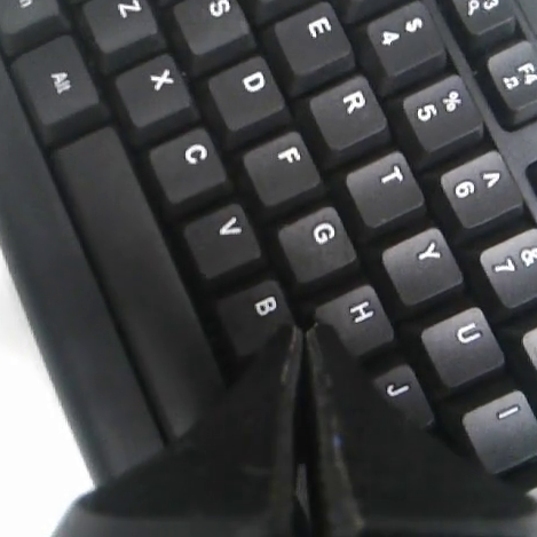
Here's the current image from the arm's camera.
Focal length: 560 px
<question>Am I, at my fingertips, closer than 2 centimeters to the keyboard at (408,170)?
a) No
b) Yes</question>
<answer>a)</answer>
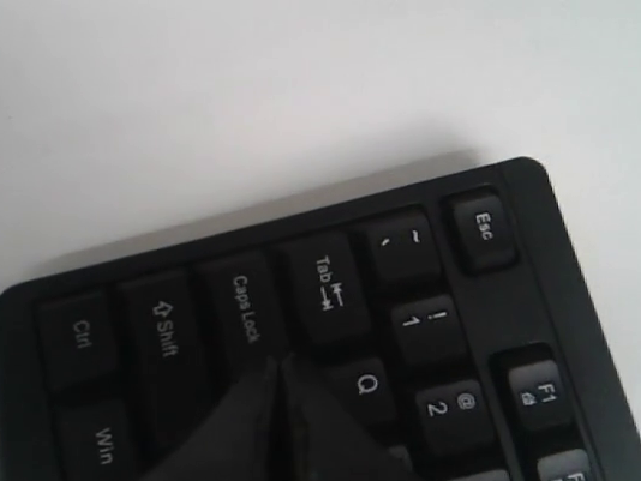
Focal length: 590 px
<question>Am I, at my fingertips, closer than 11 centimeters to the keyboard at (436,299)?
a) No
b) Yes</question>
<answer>b)</answer>
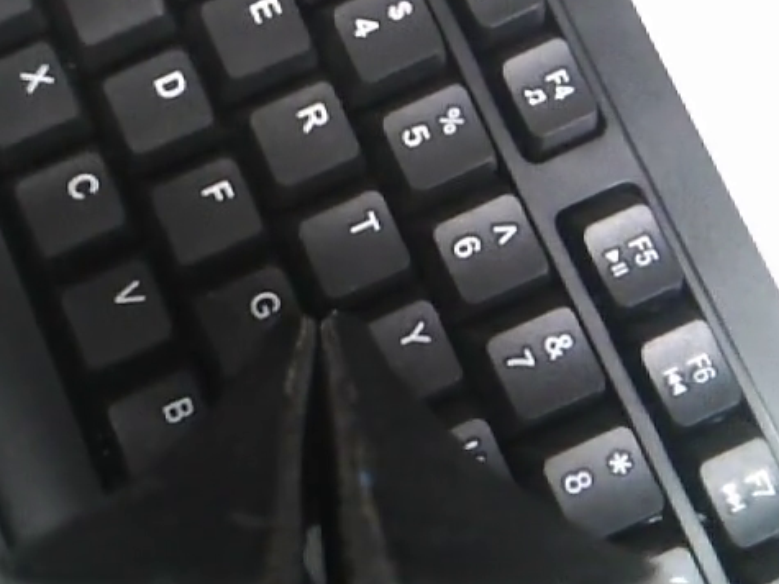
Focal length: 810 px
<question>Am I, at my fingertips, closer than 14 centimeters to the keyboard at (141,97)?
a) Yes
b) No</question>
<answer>a)</answer>
